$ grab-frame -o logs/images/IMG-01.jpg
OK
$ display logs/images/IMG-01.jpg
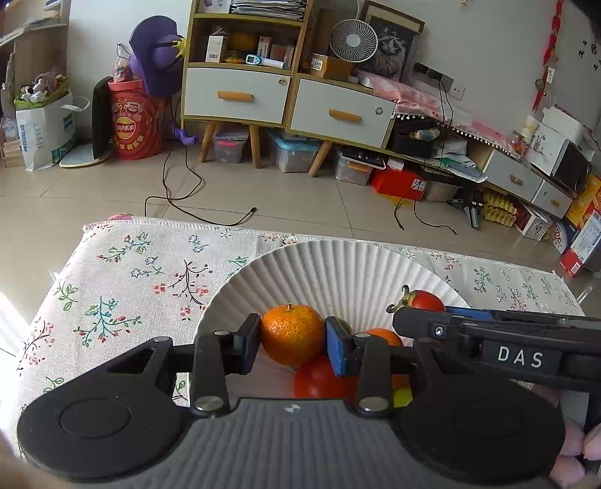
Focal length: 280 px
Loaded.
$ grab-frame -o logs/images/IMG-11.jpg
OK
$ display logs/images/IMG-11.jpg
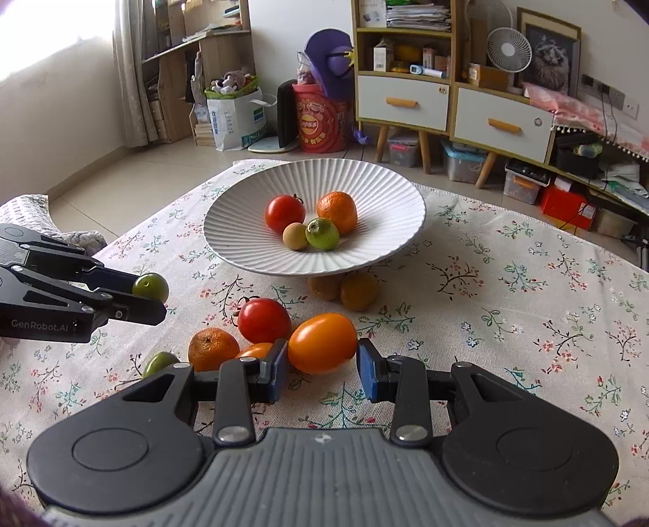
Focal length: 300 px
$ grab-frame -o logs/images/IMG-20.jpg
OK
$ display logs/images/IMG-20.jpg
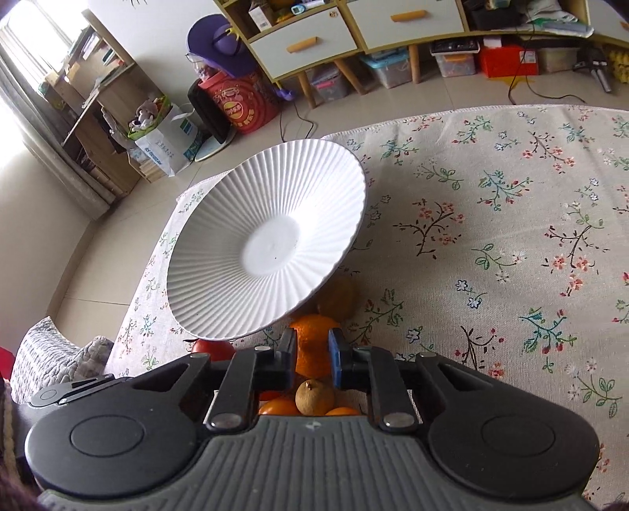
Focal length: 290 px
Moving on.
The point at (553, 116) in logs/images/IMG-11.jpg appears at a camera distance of 0.67 m.
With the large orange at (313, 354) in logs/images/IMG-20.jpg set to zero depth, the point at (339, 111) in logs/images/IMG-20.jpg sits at 0.83 m.
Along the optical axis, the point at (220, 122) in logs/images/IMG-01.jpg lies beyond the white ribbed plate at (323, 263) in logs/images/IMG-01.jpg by 0.73 m.
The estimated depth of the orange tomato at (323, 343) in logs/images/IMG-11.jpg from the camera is 0.14 m.
